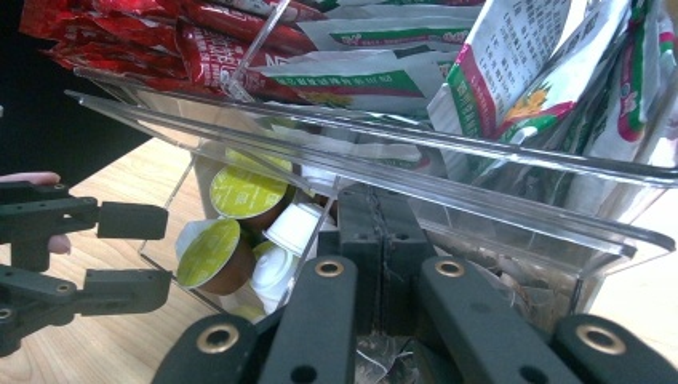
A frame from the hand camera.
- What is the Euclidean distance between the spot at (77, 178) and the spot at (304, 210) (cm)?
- around 51.4 cm
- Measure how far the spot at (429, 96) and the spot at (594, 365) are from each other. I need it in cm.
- around 9.8 cm
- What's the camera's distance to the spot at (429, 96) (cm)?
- around 12.7 cm
